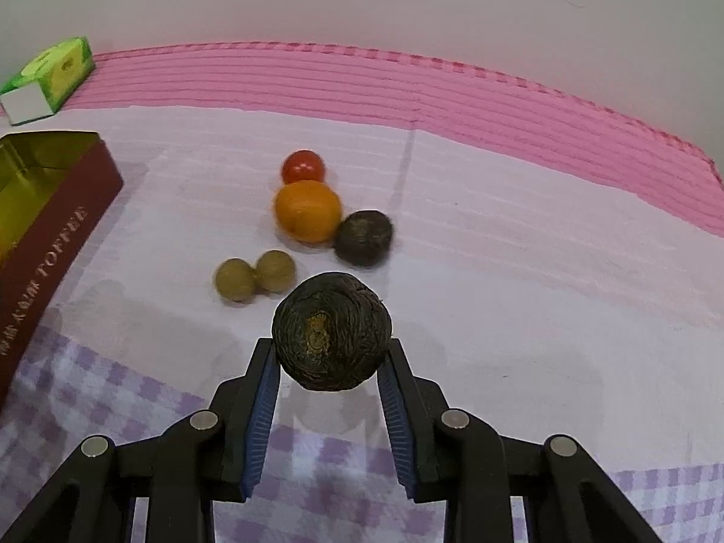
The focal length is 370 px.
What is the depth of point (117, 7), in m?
0.392
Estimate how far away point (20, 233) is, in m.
0.242
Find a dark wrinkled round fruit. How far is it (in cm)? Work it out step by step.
Location: (331, 328)
Opposite edges: (290, 375), (373, 292)
Span in the image = √((373 − 290)² + (375 − 292)²) = 117 px
Actual span ≈ 3.6 cm
Distance from the camera = focal length × actual span ÷ span in the image = 370 × 3.6 ÷ 117 = 11.4 cm
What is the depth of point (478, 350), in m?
0.189
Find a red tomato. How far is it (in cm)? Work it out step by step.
Location: (301, 165)
Opposite edges: (282, 167), (324, 164)
Span in the image = √((324 − 282)² + (167 − 164)²) = 42 px
Actual span ≈ 2.8 cm
Distance from the camera = focal length × actual span ÷ span in the image = 370 × 2.8 ÷ 42 = 24.7 cm
